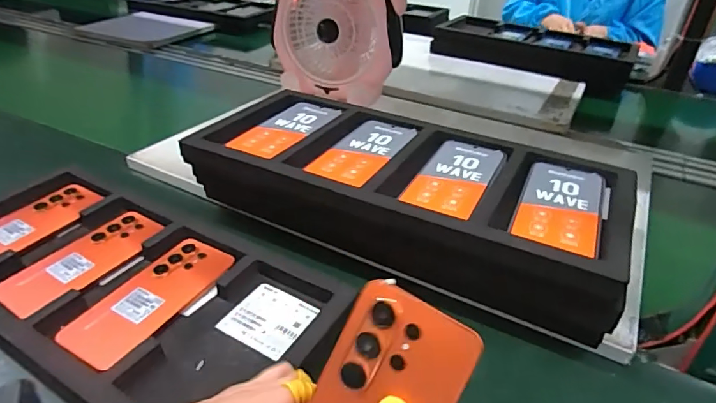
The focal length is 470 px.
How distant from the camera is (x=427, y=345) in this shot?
0.901 ft

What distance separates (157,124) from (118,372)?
37.35 inches

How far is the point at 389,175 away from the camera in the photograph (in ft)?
1.69

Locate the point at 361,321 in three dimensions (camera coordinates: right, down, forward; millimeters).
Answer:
(2, 73, 286)

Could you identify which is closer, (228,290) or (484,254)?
(484,254)

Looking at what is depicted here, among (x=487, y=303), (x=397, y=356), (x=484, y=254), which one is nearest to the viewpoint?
(x=397, y=356)

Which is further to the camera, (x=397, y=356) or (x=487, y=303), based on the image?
(x=487, y=303)

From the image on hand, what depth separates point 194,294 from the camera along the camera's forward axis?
487 mm

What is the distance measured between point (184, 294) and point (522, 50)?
3.340 ft

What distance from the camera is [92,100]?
3.998 feet

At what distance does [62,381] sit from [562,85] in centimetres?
110.0

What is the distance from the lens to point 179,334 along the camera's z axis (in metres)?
0.46

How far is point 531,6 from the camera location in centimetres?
160.3

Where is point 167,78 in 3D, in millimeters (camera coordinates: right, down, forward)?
(-470, -303, 1163)

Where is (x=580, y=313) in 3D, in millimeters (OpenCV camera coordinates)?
(196, 98, 415)

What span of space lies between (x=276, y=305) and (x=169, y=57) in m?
0.98

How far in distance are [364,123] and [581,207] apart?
0.29m

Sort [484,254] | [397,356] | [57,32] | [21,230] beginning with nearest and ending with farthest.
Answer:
[397,356], [484,254], [21,230], [57,32]

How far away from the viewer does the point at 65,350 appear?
1.390 ft

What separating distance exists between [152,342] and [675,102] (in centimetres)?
126.7

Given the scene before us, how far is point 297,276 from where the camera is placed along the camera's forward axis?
0.50m

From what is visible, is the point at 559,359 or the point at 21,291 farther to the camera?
the point at 21,291

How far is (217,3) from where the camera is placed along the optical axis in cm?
161.4
